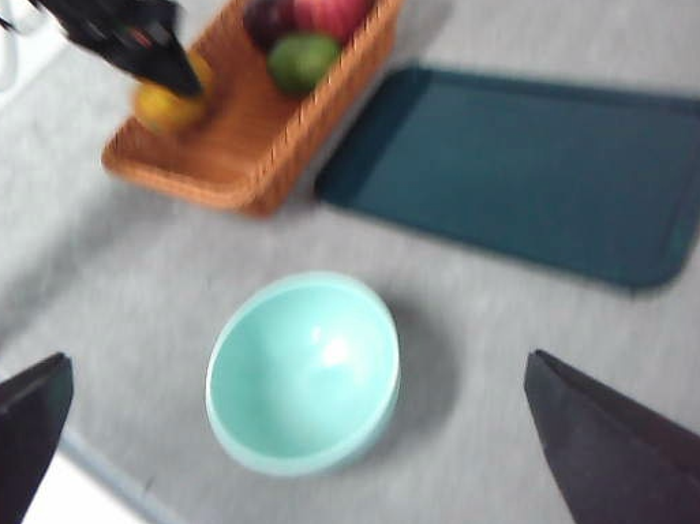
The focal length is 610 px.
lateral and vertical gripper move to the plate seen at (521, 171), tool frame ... 16 cm to the right, 5 cm down.
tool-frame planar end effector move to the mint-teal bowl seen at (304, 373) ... 0 cm to the right, 17 cm down.
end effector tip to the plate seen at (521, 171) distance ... 36 cm.
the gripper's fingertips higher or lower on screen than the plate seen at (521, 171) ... Lower.
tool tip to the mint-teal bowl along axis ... 24 cm.
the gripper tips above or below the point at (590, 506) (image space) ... Above.
